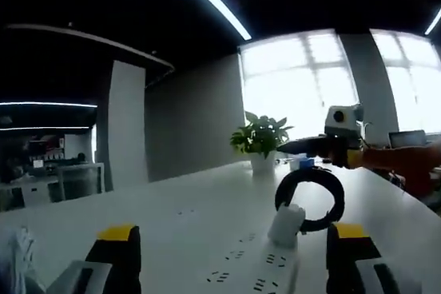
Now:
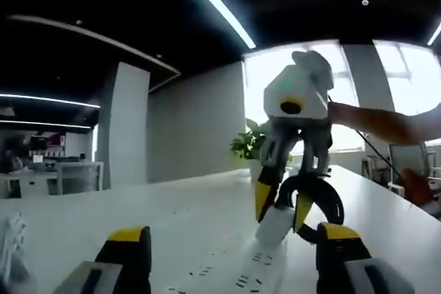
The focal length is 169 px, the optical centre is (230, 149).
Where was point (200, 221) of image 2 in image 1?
[208, 221]
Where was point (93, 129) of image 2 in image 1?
[91, 129]
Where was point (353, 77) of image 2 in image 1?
[351, 66]
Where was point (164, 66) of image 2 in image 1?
[159, 62]
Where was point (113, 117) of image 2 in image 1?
[110, 116]
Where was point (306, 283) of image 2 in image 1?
[317, 283]
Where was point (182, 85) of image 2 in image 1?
[178, 80]
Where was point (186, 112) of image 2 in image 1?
[184, 107]
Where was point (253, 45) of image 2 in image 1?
[249, 37]
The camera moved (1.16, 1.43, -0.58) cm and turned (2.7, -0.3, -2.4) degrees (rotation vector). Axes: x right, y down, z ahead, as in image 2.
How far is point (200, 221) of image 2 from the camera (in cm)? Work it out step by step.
Same point in image 1: (208, 221)
Lens distortion: too large to triangulate
Depth ≈ 34.9 cm
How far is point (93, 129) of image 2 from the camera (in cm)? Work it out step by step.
Same point in image 1: (91, 129)
Lens distortion: too large to triangulate
Depth ≈ 378.1 cm
